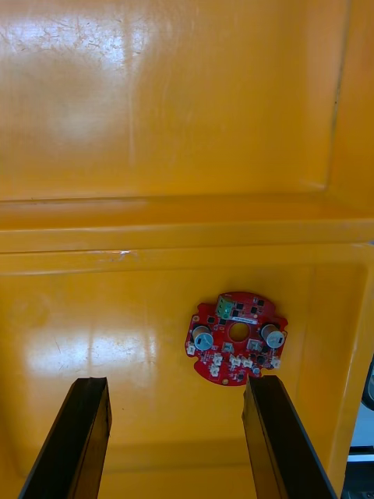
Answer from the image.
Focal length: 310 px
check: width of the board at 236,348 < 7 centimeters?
No
